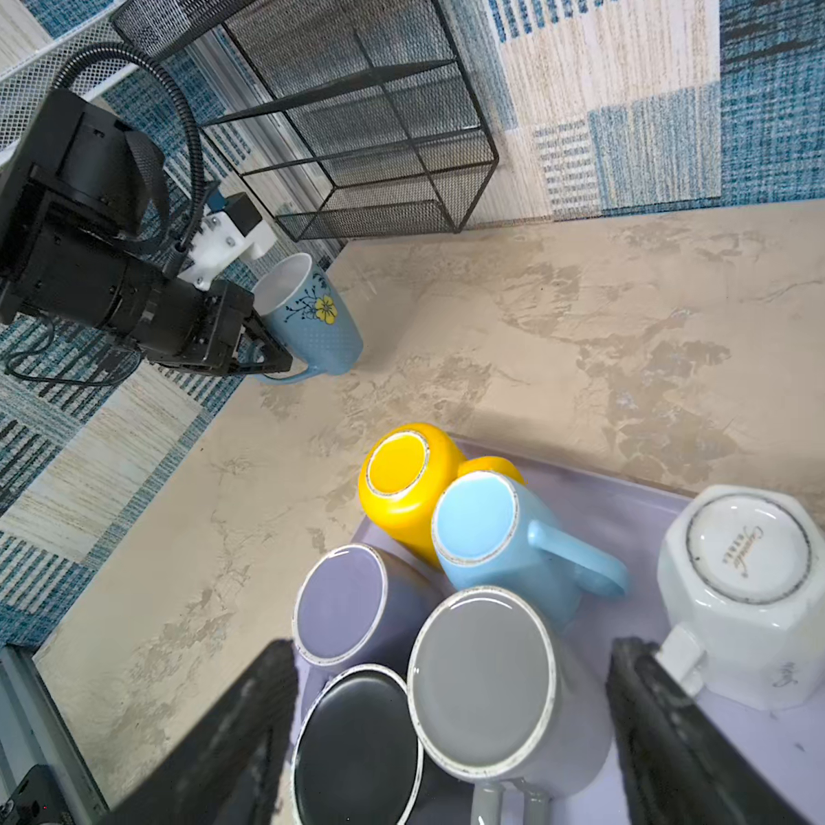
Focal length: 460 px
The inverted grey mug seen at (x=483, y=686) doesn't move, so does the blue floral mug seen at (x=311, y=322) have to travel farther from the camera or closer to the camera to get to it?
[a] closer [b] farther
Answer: a
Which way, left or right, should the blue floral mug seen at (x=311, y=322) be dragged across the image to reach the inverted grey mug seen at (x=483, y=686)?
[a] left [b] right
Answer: b
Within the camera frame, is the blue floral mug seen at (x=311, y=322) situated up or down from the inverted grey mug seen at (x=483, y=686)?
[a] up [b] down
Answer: a
